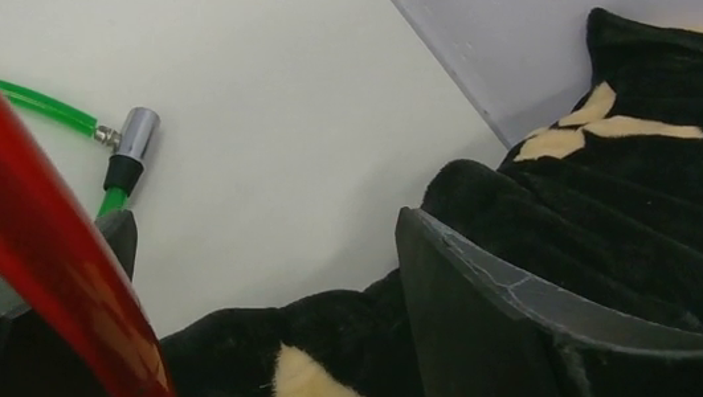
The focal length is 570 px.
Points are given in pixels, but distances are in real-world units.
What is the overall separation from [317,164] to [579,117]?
204mm

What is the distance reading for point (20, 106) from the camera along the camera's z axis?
314 mm

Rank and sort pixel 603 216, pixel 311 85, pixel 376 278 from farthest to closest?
pixel 311 85 > pixel 376 278 > pixel 603 216

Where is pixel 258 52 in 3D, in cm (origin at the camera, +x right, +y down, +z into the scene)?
(-7.4, -11.6, 44.2)

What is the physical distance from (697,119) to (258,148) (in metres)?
0.295

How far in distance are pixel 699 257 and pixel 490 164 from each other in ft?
0.879

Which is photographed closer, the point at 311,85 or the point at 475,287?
the point at 475,287

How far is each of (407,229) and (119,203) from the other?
0.232 metres

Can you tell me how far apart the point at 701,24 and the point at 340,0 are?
0.284 metres

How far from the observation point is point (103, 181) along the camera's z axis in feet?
1.092

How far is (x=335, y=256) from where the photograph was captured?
41.7 cm

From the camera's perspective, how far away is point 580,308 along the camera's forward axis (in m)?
0.090

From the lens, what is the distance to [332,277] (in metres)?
0.409

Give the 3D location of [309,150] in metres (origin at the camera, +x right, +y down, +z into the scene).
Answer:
(-0.033, -0.037, 0.436)

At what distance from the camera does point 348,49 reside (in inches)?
19.74

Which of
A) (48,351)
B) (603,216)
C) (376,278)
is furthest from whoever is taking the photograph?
(376,278)

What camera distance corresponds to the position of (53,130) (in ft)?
1.067

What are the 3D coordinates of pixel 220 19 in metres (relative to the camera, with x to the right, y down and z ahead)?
(-0.103, -0.141, 0.432)

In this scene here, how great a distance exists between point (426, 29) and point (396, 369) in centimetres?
42.1

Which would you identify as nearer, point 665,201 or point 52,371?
point 52,371

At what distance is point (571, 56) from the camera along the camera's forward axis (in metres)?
0.530

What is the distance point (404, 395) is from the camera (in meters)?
0.231

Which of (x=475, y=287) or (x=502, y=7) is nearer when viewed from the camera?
(x=475, y=287)
